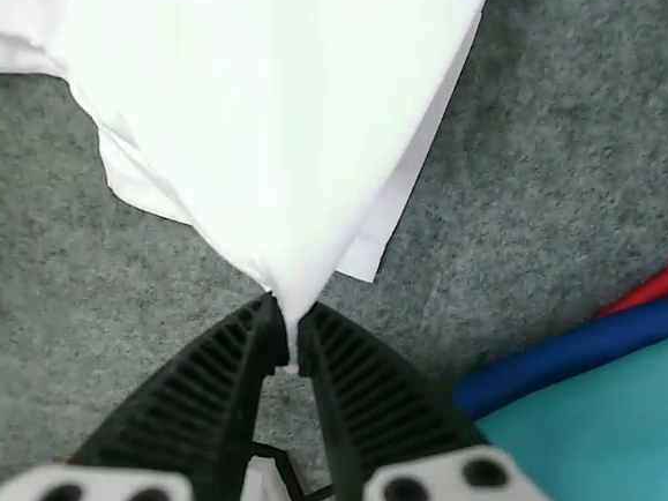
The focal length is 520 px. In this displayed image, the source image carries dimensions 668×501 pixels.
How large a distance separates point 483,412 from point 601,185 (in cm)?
9.9

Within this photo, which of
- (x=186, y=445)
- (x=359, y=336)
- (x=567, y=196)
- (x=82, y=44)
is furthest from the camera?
(x=567, y=196)

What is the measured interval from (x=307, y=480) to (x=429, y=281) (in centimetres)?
10.8

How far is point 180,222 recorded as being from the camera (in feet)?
0.65

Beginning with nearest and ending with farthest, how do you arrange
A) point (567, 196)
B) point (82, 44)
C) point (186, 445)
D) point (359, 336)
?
point (186, 445)
point (359, 336)
point (82, 44)
point (567, 196)

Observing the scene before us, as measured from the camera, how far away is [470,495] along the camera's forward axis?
7.4 centimetres

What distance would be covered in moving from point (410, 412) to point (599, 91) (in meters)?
0.15

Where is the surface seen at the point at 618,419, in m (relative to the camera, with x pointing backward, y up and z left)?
(-0.176, -0.056, -0.094)

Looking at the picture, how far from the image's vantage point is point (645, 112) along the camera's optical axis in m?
0.18

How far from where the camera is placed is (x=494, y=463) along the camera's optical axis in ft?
0.26

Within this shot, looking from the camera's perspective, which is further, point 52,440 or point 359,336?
point 52,440

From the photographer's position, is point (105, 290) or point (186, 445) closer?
point (186, 445)

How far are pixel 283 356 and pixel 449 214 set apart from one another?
0.323ft

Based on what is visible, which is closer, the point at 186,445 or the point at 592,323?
the point at 186,445

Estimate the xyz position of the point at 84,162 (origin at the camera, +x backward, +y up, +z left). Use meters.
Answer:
(-0.190, 0.032, 0.090)

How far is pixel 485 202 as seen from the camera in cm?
19.5

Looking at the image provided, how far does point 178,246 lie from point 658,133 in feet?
0.59

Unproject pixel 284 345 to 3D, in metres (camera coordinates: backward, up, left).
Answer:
(-0.125, -0.023, 0.012)

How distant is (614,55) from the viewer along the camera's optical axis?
17.8 centimetres

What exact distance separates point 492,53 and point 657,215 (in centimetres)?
8.9

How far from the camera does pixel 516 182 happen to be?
193 mm

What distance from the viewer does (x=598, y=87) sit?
18.2 centimetres

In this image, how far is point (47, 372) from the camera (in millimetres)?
220
